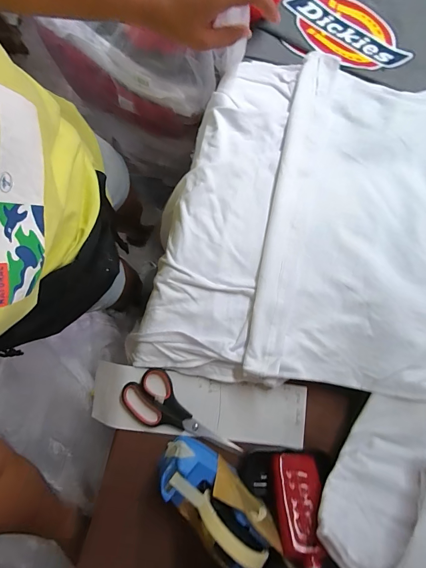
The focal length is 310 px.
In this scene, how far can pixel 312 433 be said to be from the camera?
437mm

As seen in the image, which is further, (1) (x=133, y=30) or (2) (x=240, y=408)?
(1) (x=133, y=30)

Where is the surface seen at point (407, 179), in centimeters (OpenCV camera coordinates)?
(28.0, -15.2, 42.9)

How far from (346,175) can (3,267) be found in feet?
1.44

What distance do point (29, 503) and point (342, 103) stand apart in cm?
71.3

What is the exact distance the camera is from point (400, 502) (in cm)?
35.9

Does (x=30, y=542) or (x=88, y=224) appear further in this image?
(x=30, y=542)

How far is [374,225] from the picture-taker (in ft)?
1.41

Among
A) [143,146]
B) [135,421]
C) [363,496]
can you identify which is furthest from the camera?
[143,146]

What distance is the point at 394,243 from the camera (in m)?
0.42

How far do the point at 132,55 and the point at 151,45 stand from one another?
0.120ft

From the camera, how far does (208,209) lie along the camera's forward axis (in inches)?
17.58

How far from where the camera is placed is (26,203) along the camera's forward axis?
0.23 metres

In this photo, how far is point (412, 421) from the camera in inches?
14.90

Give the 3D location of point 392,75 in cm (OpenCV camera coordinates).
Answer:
(30.2, -35.2, 49.4)

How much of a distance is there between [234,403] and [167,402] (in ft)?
0.31

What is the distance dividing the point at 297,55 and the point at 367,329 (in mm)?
453

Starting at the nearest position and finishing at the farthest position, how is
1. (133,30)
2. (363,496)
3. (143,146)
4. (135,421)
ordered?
1. (363,496)
2. (135,421)
3. (133,30)
4. (143,146)

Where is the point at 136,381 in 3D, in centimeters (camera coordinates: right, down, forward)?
(-10.4, 13.1, 43.4)

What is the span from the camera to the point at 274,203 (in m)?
0.45

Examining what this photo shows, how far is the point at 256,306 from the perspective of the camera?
0.42 meters

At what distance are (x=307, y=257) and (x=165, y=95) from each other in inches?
14.98
